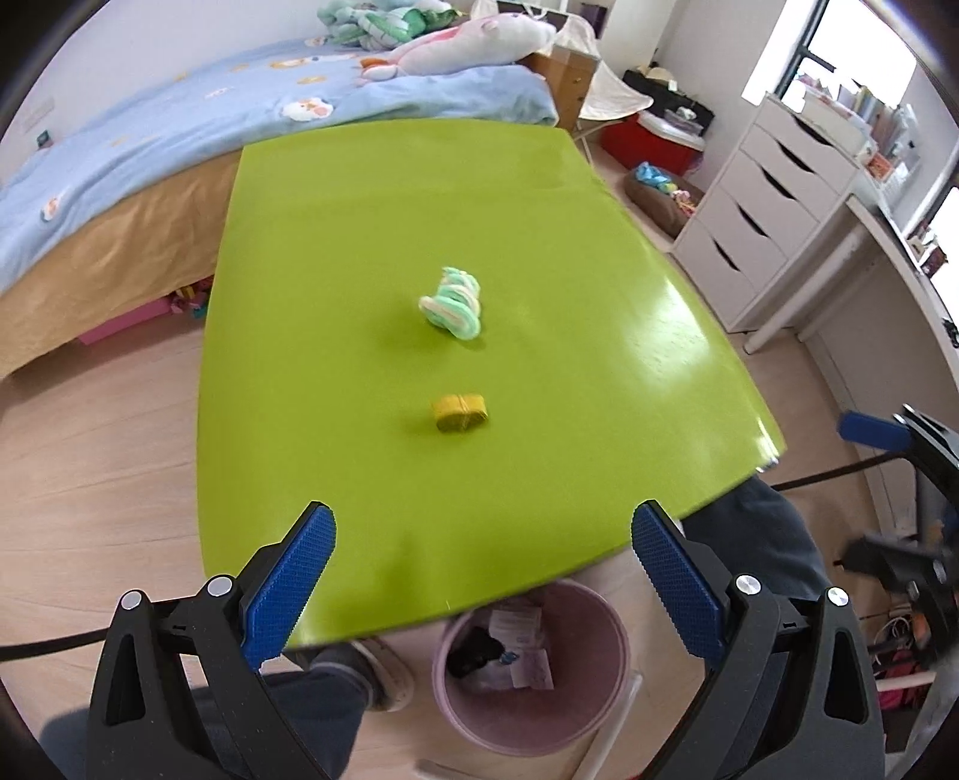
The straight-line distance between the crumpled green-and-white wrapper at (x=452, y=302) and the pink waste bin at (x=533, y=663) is 49 cm.
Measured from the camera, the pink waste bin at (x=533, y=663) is 44 cm away.
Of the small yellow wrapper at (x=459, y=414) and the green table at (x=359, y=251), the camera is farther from the green table.
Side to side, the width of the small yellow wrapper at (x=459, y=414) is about 3 cm.
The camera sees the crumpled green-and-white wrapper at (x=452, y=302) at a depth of 22 cm.
